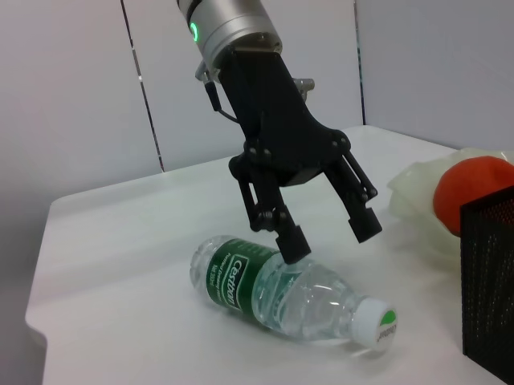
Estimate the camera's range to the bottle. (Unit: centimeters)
Roughly 34.2 cm from the viewpoint.
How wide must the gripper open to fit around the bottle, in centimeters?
5.7 cm, roughly.
